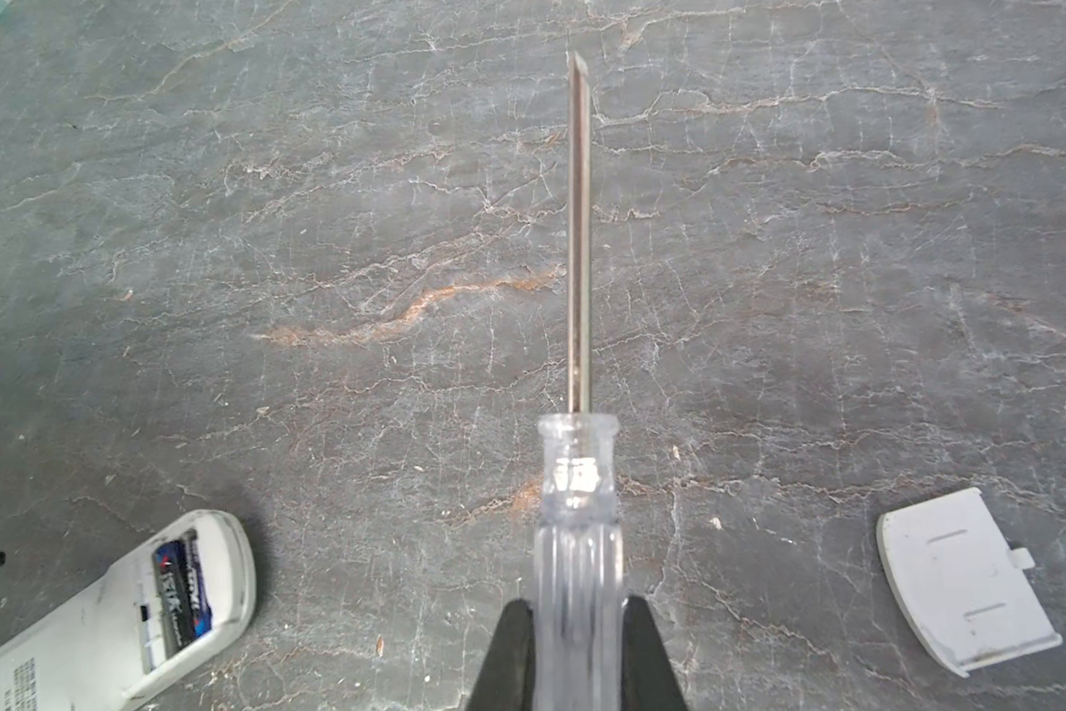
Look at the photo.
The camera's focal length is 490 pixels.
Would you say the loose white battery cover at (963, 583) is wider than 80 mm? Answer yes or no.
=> No
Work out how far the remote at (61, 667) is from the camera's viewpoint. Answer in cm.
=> 20.9 cm
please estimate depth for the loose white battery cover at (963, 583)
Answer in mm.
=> 170 mm
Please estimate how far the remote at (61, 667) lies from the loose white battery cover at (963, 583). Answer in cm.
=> 35.8 cm
